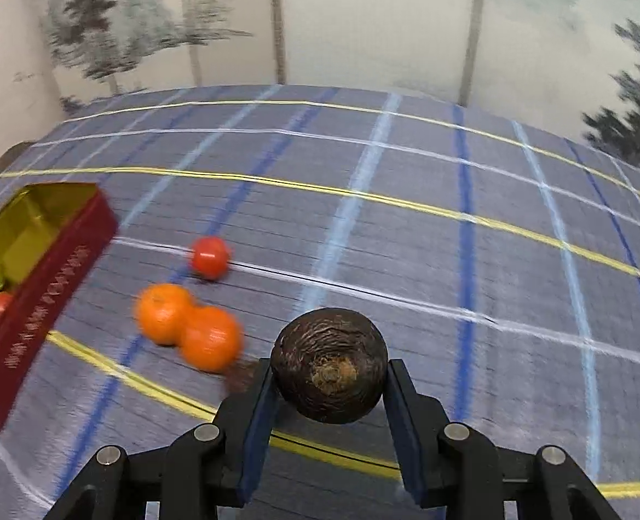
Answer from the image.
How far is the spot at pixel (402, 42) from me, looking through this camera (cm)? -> 68.8
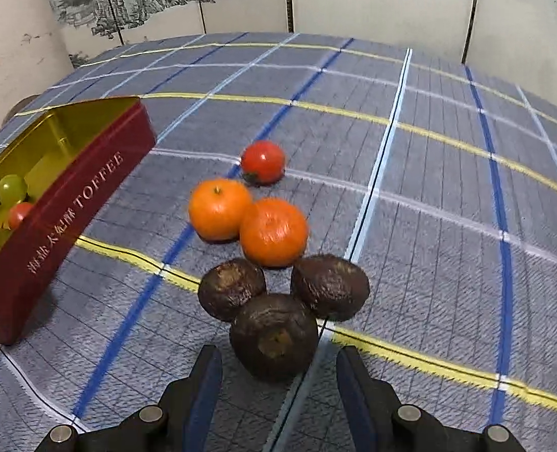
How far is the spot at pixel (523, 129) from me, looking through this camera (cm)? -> 29.4
